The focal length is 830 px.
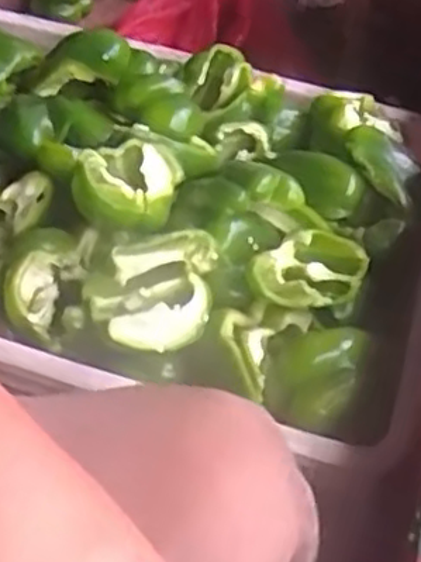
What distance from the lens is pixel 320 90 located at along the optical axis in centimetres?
73.0

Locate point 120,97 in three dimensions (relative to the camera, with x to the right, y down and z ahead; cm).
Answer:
(-7.7, -15.7, 70.4)

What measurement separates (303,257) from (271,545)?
0.287 metres

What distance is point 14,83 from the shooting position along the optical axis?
74.1cm

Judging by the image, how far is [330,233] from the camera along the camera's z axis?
2.036ft

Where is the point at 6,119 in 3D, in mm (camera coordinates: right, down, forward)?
(-174, -138, 701)

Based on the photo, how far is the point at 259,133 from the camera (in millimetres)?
702

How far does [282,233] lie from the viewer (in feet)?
2.087

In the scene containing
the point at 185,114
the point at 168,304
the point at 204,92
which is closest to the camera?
the point at 168,304

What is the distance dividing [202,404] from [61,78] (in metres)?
0.448

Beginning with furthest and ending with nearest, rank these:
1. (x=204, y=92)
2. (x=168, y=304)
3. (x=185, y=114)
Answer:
(x=204, y=92)
(x=185, y=114)
(x=168, y=304)

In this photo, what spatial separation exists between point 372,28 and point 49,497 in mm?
1055

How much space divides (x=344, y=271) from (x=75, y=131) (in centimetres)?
26.6

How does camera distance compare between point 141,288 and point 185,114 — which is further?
point 185,114

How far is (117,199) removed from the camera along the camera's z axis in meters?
0.570

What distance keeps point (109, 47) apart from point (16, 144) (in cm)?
11.7

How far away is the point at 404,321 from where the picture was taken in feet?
2.002

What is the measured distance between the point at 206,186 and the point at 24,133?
17.6 centimetres

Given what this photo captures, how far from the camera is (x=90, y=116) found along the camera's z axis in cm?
69.9

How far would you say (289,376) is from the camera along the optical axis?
54.8 centimetres

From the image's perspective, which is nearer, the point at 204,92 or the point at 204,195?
the point at 204,195

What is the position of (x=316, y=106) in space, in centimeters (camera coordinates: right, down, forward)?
(9.3, -15.4, 72.3)

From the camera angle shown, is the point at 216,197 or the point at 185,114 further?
the point at 185,114
